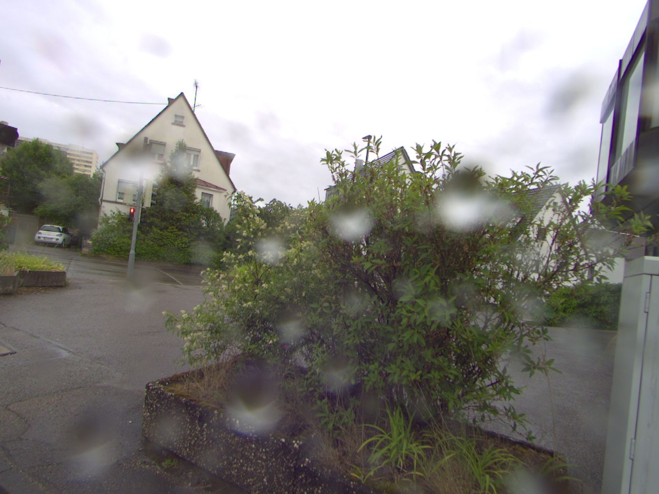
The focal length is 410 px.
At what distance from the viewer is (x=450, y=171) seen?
7.07 ft

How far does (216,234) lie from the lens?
25.1 metres

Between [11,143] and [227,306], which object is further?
[227,306]

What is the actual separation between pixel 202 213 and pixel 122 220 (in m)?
4.64

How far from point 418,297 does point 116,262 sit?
23332 mm

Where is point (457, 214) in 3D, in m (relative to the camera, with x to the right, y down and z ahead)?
(0.61, -0.15, 1.98)

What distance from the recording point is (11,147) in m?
5.41

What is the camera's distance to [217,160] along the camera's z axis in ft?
91.3

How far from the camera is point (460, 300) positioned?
2177mm

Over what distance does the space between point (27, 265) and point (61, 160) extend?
36.5 meters

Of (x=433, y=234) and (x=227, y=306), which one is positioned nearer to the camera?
(x=433, y=234)

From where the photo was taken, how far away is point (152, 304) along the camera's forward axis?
25.9ft

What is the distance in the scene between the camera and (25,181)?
34.7 m

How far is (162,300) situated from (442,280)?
7.75 m

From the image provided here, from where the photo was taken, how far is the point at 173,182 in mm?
24614

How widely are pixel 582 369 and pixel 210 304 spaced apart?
712cm

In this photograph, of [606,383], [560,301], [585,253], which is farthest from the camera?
[606,383]

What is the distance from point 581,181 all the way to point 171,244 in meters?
24.0

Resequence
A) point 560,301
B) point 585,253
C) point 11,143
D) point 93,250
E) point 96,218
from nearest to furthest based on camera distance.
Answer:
point 585,253 < point 560,301 < point 11,143 < point 93,250 < point 96,218

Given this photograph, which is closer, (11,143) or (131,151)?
(11,143)

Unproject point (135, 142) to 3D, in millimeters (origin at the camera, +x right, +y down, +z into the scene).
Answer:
(-12690, -6572, 26047)

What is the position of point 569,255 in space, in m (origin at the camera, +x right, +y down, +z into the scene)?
(1.25, 0.04, 2.20)

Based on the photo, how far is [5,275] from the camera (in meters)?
6.84
